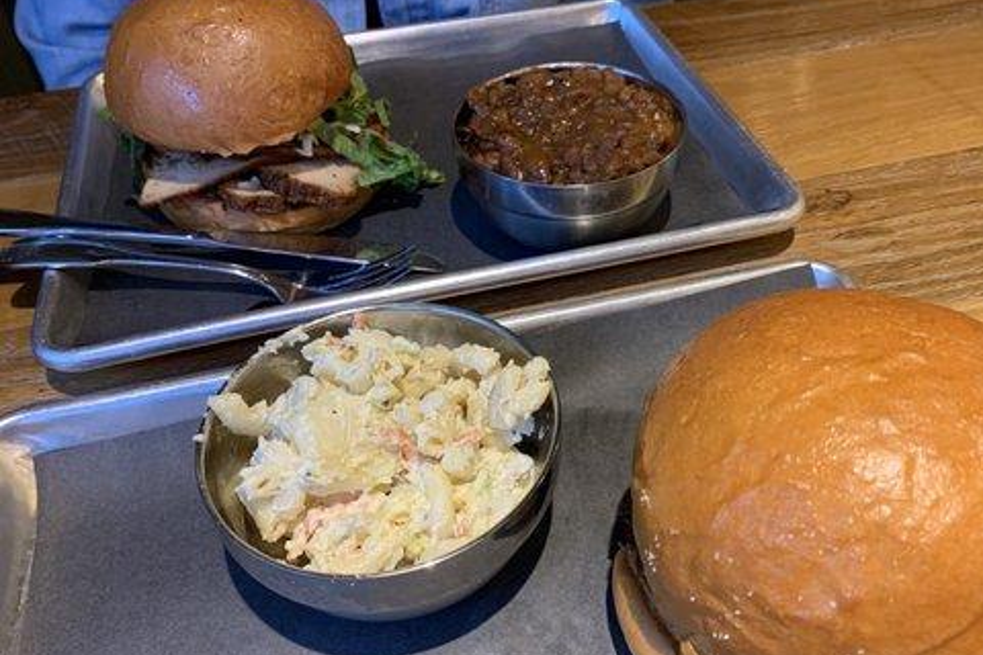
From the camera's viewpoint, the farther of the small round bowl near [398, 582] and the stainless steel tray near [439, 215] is the stainless steel tray.
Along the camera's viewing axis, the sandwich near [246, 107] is 0.595 m out.
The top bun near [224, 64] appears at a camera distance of 0.591 m.
